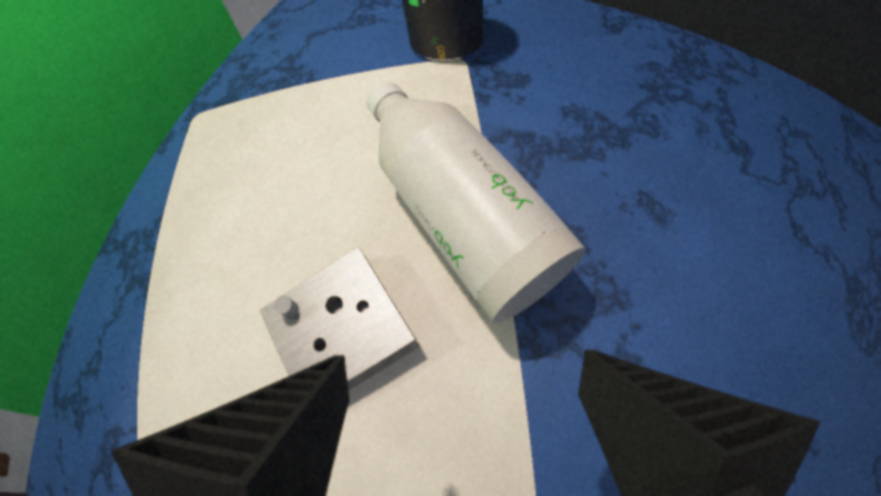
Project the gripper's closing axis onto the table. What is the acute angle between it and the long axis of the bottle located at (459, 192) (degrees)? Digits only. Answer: 58
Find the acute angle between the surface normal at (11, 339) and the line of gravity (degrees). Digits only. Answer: 90
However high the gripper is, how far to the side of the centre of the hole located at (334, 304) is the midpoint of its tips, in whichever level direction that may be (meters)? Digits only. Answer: 0.098
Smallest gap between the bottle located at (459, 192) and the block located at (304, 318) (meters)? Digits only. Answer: 0.041
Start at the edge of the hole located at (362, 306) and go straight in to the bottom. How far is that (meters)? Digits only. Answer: 0.009
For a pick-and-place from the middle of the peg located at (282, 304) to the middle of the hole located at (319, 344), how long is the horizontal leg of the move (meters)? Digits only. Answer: 0.031
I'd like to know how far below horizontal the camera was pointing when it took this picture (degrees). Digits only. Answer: 65
